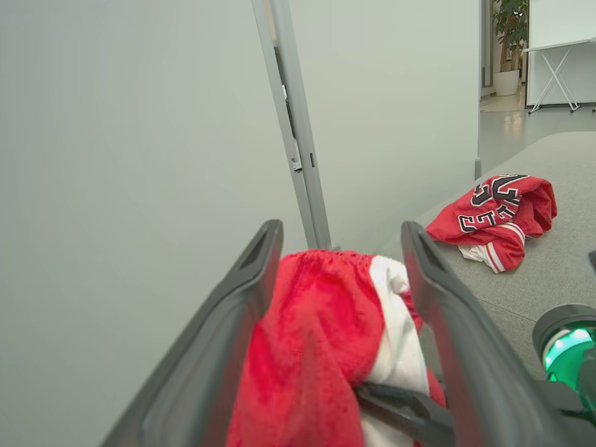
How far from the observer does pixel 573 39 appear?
2335mm

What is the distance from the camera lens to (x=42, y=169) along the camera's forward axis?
17.59 inches

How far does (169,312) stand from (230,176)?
11.00 inches

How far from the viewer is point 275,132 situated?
65.7 cm

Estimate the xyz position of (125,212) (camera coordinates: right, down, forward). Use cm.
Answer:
(-27.6, -1.8, 52.0)

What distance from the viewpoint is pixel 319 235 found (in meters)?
0.789

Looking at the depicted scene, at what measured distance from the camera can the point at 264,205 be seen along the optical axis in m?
0.675

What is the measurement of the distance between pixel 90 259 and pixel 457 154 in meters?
1.172

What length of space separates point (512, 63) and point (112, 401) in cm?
493.2

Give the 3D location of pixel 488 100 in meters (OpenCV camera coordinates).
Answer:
(2.770, -1.796, 4.071)

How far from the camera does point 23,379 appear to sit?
1.571 ft

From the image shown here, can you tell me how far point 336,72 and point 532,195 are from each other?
502 millimetres

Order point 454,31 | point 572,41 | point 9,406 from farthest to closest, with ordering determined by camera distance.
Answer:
point 572,41 → point 454,31 → point 9,406

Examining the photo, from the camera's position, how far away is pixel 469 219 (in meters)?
0.448

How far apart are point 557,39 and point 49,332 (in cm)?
389.0

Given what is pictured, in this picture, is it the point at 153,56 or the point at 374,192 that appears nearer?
the point at 153,56

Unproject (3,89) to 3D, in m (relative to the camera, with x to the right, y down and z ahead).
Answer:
(-0.375, -0.170, 0.402)

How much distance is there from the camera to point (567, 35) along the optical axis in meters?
2.367

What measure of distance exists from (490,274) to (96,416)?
68.9 cm

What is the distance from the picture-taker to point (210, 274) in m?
0.630

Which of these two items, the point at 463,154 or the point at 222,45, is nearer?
the point at 222,45

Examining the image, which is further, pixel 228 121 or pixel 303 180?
pixel 303 180

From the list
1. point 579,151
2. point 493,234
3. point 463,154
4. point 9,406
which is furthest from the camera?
point 463,154
